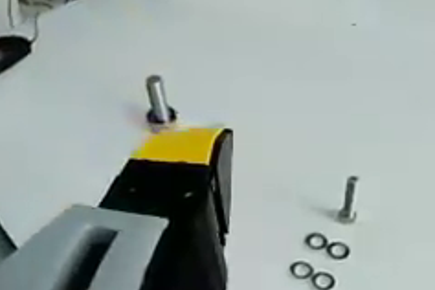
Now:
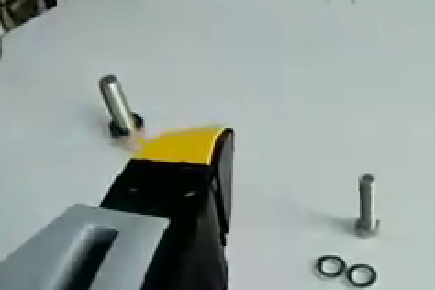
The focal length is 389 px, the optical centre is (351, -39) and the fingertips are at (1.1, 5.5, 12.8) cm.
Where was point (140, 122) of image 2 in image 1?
[173, 114]
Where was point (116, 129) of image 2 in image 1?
[153, 118]
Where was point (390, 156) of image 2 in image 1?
[377, 162]
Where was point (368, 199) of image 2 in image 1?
[351, 195]
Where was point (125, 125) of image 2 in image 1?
[162, 116]
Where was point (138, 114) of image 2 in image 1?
[172, 108]
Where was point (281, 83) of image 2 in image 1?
[290, 93]
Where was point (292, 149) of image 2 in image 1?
[295, 148]
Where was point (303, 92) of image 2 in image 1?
[308, 103]
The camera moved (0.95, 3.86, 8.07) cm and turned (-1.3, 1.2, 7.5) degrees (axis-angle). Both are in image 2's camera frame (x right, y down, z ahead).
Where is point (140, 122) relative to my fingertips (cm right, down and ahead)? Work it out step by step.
Match in image 1: (173, 114)
Lens distortion: too large to triangulate
Estimated depth ≈ 27.8 cm
Right of the camera ≈ -18.2 cm
Down from the camera ≈ 13.9 cm
Offset = (right, down, depth) − fingertips = (-18.2, 13.9, 27.8) − (1.1, 5.5, 12.8) = (-19.3, 8.4, 15.0) cm
Is that point where the fingertips would close? no
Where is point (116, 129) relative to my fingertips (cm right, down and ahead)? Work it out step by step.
Match in image 1: (153, 118)
Lens distortion: too large to triangulate
Estimated depth ≈ 26.0 cm
Right of the camera ≈ -19.8 cm
Down from the camera ≈ 14.2 cm
Offset = (right, down, depth) − fingertips = (-19.8, 14.2, 26.0) − (1.1, 5.5, 12.8) = (-20.9, 8.7, 13.2) cm
Is that point where the fingertips would close? no
